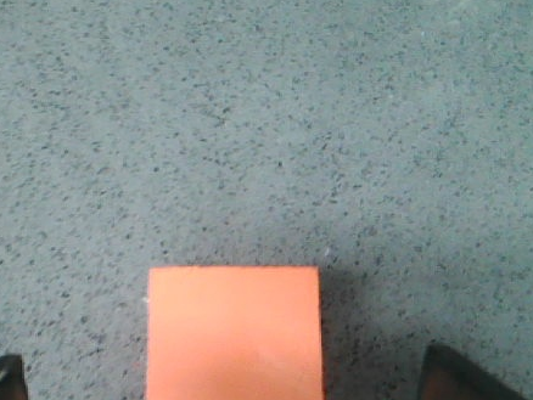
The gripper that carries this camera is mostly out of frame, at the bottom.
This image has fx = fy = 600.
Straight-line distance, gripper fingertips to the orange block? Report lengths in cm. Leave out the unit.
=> 8.3
